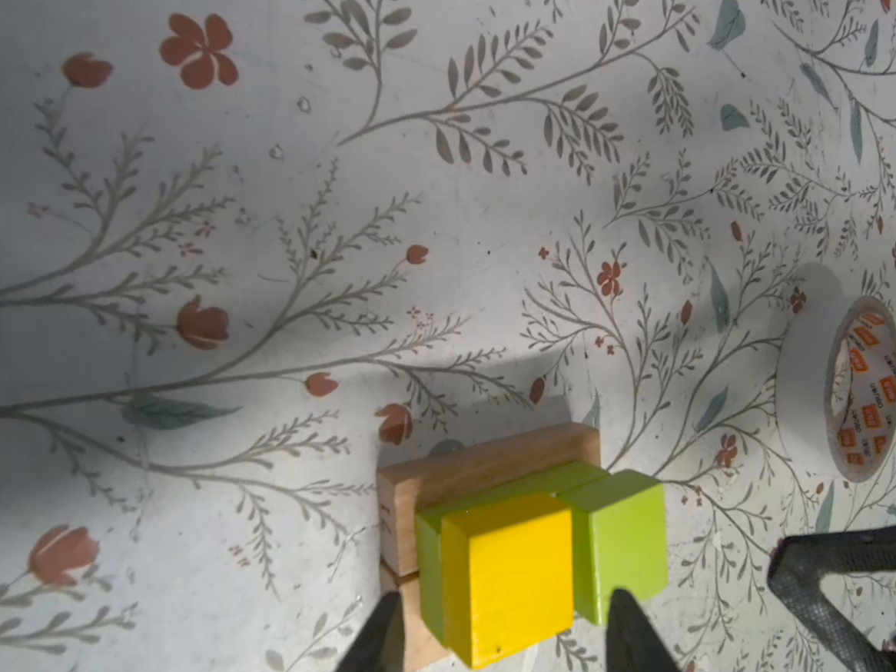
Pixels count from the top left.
Query: In the picture, is moving to the tape roll from the centre a move towards or away from the right edge?
Result: Towards
Query: If you removed whichever of the tape roll or the yellow cube at (506, 544) is further left in the image, which would remain?
Result: The tape roll
Query: Is the right half of the image free of the green block at (618, 509)?
Result: No
